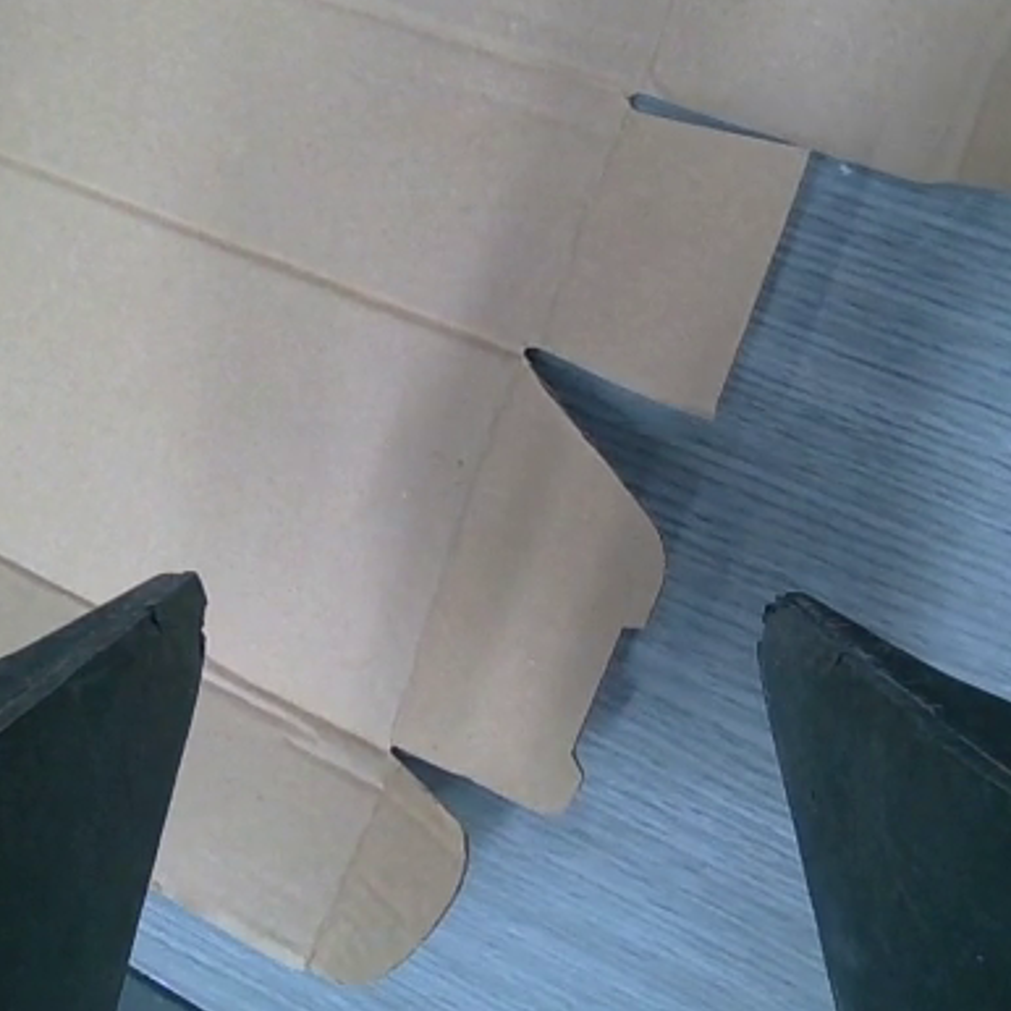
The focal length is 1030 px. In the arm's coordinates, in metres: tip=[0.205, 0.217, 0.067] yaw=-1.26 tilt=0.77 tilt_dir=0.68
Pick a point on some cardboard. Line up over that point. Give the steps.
Cardboard: at (239, 158)
Going straight down, the gripper lands at: (564, 544)
Error right in the picture ≈ -0.069 m
Error up in the picture ≈ 0.073 m
Picture right, in the arm's axes = (cos(yaw), sin(yaw)) = (cos(-1.26), sin(-1.26)) = (0.306, -0.952)
Picture up, in the arm's axes = (-sin(yaw), cos(yaw)) = (0.952, 0.306)
Move = error right · picture right + error up · picture up = -0.069 · (0.306, -0.952) + 0.073 · (0.952, 0.306) = (0.048, 0.088) m
Target = tip + move = (0.205, 0.217) + (0.048, 0.088) = (0.253, 0.305) m
Distance to move = √(0.048² + 0.088²) = 0.100 m
Lined up before moving (within 0.02 m)? 0.100 ≥ 0.02, so no
